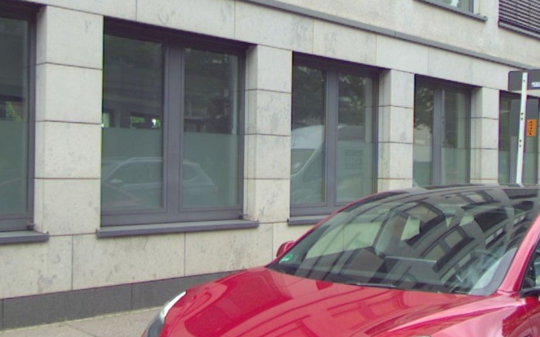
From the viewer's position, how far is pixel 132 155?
682 cm

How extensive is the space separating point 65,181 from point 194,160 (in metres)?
1.80

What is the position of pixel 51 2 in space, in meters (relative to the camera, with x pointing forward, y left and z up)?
(5.93, 1.96, 1.44)

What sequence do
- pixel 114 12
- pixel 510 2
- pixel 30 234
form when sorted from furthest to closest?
pixel 510 2
pixel 114 12
pixel 30 234

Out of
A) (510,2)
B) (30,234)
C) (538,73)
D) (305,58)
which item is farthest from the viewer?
(510,2)

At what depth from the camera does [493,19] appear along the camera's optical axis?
12.0 metres

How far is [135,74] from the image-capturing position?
1098cm

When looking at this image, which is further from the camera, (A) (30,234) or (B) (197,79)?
(B) (197,79)

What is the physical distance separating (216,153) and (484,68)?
234 inches

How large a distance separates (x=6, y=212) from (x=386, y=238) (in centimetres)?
325

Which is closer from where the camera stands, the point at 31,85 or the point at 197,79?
the point at 31,85

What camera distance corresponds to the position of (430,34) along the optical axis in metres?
10.6

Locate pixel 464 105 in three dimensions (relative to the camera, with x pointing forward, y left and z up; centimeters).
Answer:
(1210, -329, 105)

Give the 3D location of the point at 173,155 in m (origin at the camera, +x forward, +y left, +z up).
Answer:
(7.19, 1.04, 0.13)

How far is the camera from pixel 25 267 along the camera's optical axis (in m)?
5.75

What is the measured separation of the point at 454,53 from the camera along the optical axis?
11081mm

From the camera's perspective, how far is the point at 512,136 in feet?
42.6

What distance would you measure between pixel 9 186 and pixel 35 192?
9.3 inches

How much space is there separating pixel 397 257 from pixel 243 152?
132 inches

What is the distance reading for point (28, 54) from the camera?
5.96m

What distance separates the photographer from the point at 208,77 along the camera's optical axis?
1220cm

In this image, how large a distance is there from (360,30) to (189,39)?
112 inches

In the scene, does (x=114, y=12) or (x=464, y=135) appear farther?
(x=464, y=135)
